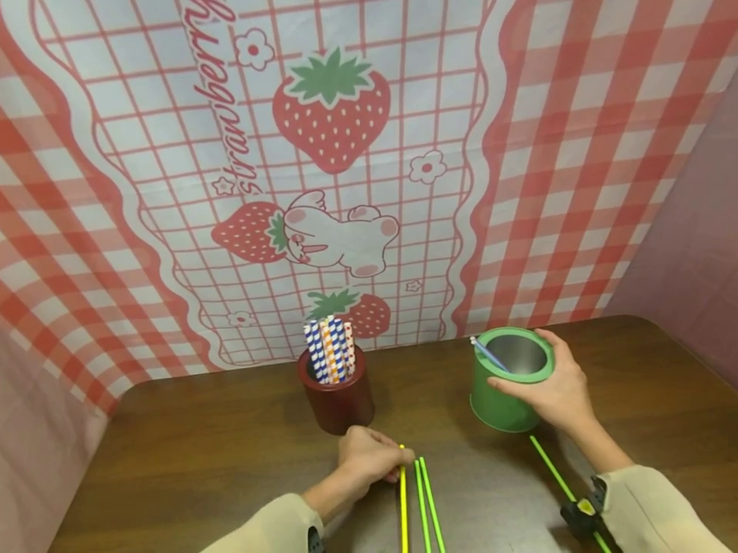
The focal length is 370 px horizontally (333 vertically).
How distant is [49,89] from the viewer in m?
0.332

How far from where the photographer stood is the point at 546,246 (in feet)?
1.993

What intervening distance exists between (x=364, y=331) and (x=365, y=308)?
0.208 ft

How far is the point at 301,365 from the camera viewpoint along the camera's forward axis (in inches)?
21.31

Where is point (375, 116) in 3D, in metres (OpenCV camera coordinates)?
(0.006, -0.194, 0.410)

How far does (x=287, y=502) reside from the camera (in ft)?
1.241

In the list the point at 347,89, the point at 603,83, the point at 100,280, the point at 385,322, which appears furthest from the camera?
the point at 385,322

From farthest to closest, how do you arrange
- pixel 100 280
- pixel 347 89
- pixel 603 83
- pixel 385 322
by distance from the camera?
pixel 385 322
pixel 100 280
pixel 603 83
pixel 347 89

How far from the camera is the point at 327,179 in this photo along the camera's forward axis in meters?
0.449

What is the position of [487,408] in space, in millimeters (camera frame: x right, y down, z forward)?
(170, 212, 568)

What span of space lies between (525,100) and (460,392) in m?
0.473

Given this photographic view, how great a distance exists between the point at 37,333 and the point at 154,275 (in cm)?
19.8

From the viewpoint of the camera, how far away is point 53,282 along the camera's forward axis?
501 mm

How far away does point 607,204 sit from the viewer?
57.9 cm

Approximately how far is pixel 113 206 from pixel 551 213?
1.938 ft

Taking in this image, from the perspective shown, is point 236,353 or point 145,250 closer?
point 145,250

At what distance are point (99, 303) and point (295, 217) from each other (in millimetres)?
357

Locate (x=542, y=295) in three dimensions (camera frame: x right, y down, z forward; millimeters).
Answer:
(296, 36, 685)

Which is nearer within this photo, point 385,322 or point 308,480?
point 308,480

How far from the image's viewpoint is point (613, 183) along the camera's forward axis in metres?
0.556

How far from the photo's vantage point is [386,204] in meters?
0.490

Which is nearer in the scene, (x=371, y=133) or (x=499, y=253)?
(x=371, y=133)

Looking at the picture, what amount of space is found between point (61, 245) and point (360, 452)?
1.645 feet
